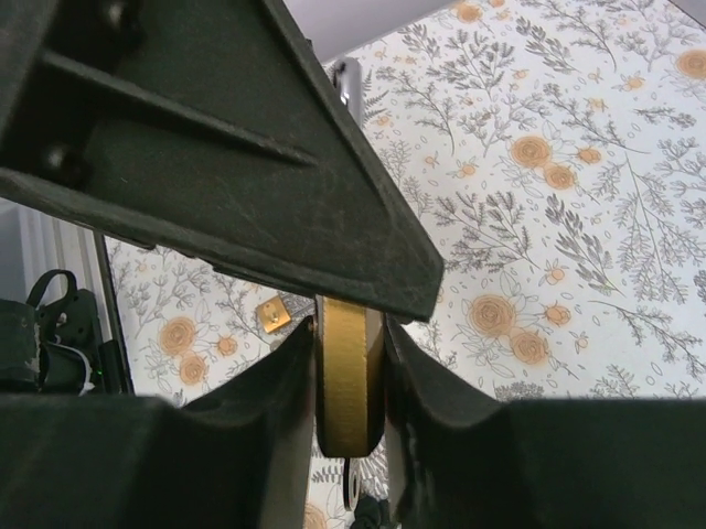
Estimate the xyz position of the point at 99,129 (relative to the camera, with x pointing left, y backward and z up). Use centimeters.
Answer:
(4.8, -8.2, 2.7)

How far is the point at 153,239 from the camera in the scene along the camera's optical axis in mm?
75

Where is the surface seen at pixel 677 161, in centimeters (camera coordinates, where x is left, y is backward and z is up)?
(-31.0, -41.0, 10.3)

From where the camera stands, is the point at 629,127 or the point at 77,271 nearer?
the point at 629,127

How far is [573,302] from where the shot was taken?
375 mm

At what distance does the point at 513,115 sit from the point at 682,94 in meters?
0.166

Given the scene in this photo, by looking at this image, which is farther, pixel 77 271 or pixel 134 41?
pixel 77 271

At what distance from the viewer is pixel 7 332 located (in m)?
0.327

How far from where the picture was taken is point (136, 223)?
74mm

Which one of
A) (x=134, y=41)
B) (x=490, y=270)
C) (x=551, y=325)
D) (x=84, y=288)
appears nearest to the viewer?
(x=134, y=41)

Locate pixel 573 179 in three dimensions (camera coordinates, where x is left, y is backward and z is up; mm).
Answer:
(-215, -422, 89)

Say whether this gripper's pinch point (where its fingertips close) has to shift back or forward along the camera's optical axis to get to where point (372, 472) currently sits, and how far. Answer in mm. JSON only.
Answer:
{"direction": "forward", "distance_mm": 201}

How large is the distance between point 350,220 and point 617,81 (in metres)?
0.508

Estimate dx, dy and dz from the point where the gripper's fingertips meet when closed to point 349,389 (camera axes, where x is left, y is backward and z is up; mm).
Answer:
(0, 51, -8)

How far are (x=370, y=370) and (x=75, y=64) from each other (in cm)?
8.2

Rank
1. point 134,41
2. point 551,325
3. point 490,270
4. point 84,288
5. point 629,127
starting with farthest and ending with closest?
1. point 84,288
2. point 629,127
3. point 490,270
4. point 551,325
5. point 134,41

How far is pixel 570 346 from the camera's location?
361 millimetres

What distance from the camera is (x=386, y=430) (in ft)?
0.379

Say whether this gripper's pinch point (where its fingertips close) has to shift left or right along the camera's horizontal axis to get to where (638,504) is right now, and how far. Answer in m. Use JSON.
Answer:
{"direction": "right", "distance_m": 0.021}

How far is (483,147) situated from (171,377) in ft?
1.283

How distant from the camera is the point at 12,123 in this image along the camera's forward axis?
69 mm

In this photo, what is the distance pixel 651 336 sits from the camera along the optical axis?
1.157 feet

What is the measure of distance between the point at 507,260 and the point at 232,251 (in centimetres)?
36.2

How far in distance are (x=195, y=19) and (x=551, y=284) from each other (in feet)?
1.214

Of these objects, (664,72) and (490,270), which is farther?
(664,72)

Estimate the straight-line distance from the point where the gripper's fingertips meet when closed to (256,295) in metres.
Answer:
0.299

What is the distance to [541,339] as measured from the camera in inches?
14.47
